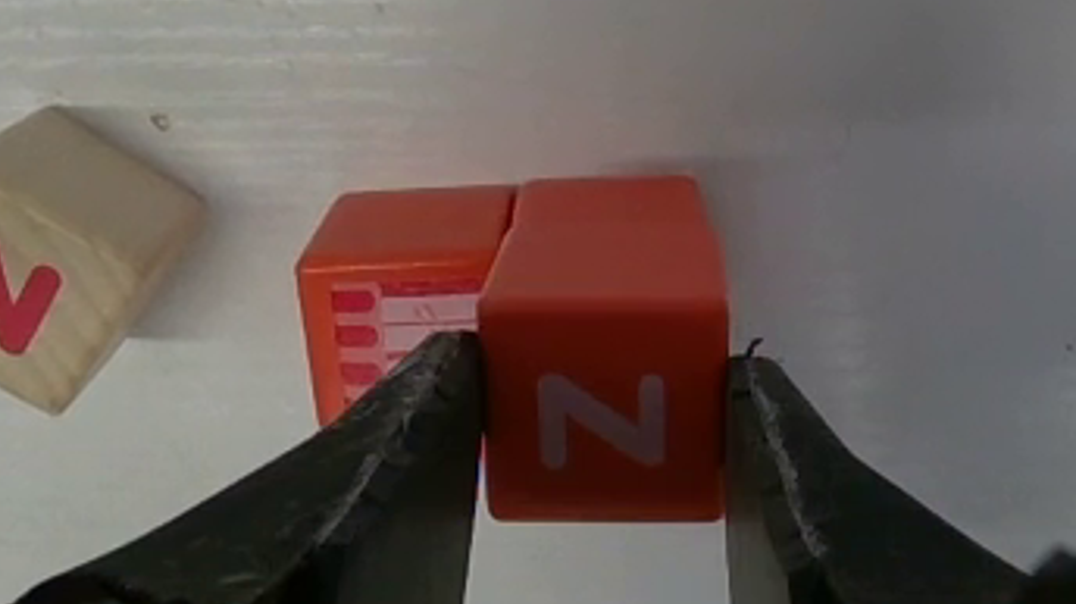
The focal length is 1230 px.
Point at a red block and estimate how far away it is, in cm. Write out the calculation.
Position in the image: (605, 295)
Edges: (486, 348), (727, 348)
Apparent span = 727 - 486 = 241 px
Physical span ≈ 2.8 cm
Distance from the camera = focal length * physical span / apparent span = 1230 * 2.8 / 241 = 14.3 cm
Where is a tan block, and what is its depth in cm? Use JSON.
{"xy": [48, 239], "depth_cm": 17.2}
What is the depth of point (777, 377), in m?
0.130
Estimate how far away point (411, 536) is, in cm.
10.7
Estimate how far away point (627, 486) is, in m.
0.148
